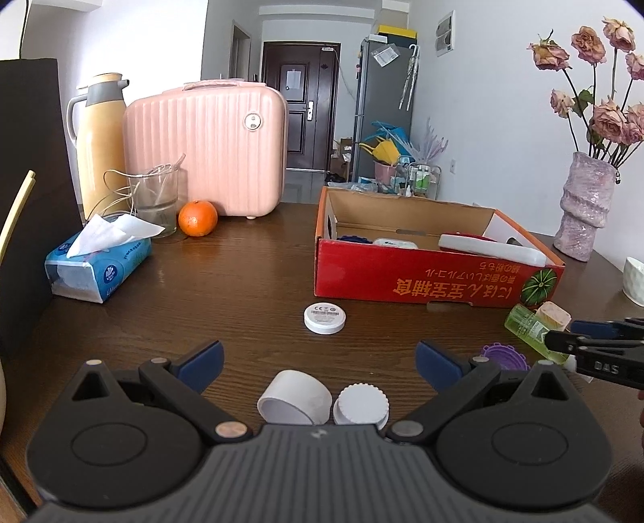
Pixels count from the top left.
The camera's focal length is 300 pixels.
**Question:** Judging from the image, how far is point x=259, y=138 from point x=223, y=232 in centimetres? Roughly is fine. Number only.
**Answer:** 16

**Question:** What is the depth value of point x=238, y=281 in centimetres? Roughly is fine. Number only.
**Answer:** 35

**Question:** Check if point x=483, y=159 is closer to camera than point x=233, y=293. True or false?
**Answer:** False

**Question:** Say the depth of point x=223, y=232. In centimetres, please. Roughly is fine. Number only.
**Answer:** 47

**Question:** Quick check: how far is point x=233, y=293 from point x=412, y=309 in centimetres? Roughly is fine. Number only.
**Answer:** 20

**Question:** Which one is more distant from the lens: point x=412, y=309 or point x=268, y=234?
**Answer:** point x=268, y=234

